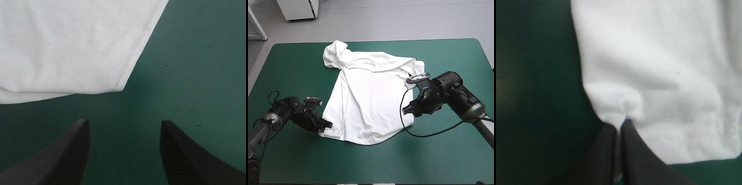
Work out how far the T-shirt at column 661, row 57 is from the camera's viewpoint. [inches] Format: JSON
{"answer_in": 4.7}
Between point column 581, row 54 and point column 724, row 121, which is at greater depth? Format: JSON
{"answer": "point column 724, row 121"}
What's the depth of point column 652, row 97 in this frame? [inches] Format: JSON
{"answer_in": 4.9}
